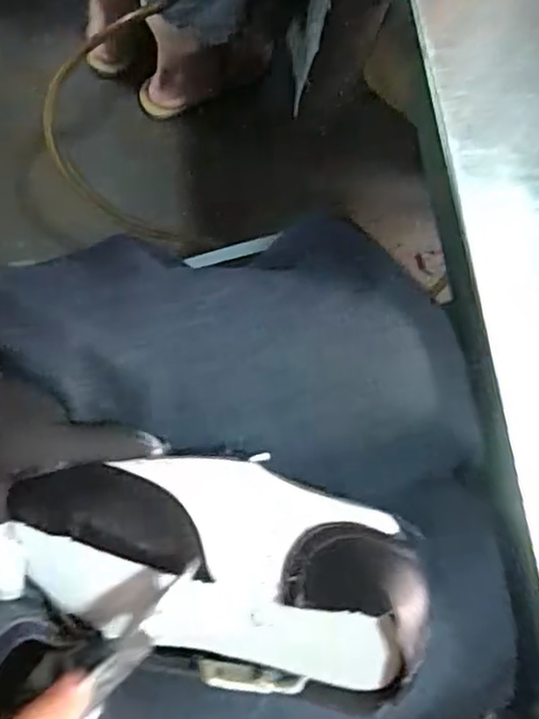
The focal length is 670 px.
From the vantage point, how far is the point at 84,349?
1.304ft

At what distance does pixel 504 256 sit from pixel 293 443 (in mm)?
166

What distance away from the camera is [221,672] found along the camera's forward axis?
373mm

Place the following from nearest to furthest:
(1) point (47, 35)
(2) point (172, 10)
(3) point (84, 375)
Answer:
1. (3) point (84, 375)
2. (2) point (172, 10)
3. (1) point (47, 35)

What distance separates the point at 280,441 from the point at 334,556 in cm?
9.6

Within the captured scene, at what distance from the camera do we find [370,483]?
415 mm

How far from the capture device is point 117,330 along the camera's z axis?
15.80 inches

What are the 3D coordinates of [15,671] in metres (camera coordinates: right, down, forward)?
(-0.136, 0.163, 0.368)

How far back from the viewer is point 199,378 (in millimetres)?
406

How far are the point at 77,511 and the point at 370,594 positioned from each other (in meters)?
0.15

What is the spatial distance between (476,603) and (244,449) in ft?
0.50

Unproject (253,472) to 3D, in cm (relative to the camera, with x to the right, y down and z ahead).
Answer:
(-1.1, 6.3, 39.9)

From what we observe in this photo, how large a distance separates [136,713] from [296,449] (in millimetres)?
162

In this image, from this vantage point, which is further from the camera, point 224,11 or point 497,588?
point 224,11

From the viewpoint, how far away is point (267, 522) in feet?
1.24

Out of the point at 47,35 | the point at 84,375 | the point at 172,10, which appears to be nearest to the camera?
the point at 84,375

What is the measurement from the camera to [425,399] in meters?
0.40

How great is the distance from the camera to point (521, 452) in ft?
1.32

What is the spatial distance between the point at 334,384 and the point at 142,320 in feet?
0.40

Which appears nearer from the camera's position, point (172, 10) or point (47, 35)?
point (172, 10)

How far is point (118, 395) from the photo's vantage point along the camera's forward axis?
402 millimetres

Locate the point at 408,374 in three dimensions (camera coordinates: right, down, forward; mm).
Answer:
(78, 6, 399)

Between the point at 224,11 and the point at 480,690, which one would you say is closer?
the point at 480,690
